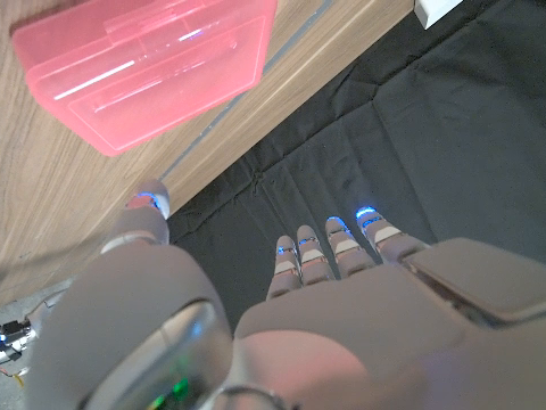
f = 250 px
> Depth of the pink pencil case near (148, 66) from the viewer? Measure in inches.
7.6 inches
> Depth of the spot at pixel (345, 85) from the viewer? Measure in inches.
27.3 inches
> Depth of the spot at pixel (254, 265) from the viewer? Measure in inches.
39.2 inches
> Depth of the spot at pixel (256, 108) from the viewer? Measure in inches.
20.7 inches
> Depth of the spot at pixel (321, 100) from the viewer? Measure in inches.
28.6 inches
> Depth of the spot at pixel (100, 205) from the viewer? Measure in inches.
19.9 inches
